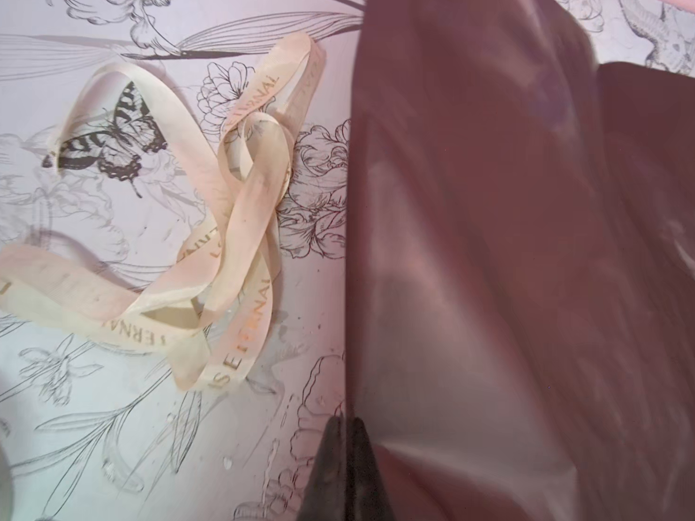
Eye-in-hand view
Camera distance of the spot at (x=581, y=34)?
About 12.0 in from the camera.
Camera distance of the spot at (x=79, y=383)?
About 7.6 in from the camera.
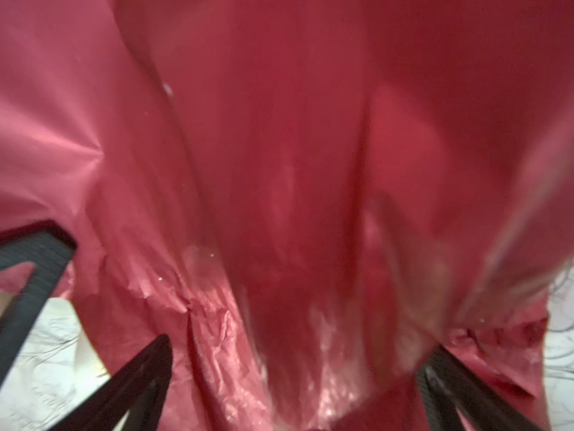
Camera distance of the spot at (x=103, y=23)?
About 3.1 in from the camera.
Camera distance of the spot at (x=139, y=414)?
About 3.2 in from the camera.
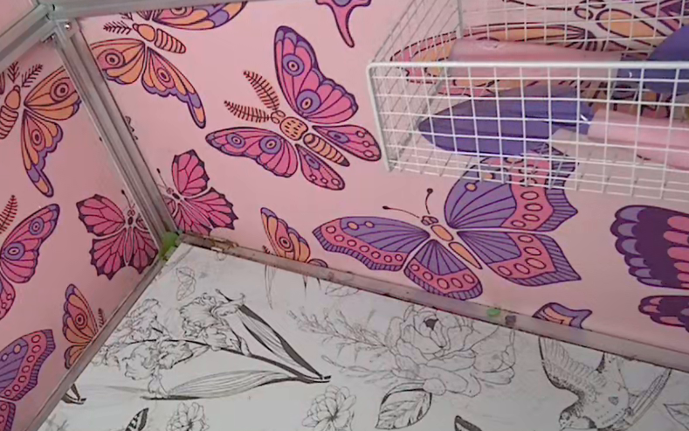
Camera distance of the spot at (x=437, y=322)?
About 29.1 in from the camera.
Camera distance of the spot at (x=263, y=277)?
About 33.1 in from the camera.
